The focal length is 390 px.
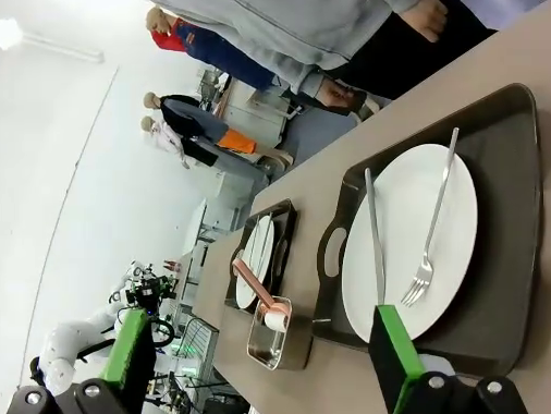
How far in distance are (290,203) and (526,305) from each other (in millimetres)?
683

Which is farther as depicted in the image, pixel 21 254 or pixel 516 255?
pixel 21 254

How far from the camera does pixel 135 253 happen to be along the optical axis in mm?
4679

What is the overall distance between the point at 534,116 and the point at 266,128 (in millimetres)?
3935

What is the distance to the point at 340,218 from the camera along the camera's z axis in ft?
2.150

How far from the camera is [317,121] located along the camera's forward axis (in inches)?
142.48

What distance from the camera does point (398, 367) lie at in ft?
0.343

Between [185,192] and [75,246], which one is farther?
[185,192]

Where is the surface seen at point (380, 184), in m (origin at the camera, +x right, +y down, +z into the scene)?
(0.153, -0.033, 0.563)

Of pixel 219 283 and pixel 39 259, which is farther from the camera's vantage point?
pixel 39 259

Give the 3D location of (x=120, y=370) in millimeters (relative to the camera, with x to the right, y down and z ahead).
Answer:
(-45, 47, 102)

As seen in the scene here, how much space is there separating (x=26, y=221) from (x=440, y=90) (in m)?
4.904

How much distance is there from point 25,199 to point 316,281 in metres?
4.683

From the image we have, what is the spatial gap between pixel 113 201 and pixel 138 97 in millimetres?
1404

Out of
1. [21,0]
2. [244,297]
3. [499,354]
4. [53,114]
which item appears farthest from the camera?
[53,114]

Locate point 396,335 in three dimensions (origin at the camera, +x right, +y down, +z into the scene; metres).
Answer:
(0.038, 0.040, 0.116)

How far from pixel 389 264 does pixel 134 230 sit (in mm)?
4621

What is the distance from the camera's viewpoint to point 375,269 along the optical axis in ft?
1.702

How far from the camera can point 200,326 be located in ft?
7.911

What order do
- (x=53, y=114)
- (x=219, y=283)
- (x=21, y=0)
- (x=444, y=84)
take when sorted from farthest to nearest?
(x=53, y=114) → (x=21, y=0) → (x=219, y=283) → (x=444, y=84)

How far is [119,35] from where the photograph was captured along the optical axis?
437.4 centimetres

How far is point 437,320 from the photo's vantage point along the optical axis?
397 mm

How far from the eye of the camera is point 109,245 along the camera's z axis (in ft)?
14.934
